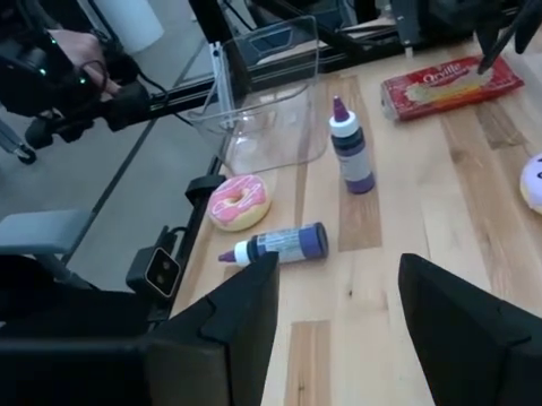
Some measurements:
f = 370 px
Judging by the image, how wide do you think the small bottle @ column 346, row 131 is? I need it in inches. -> My estimate is 1.3 inches.
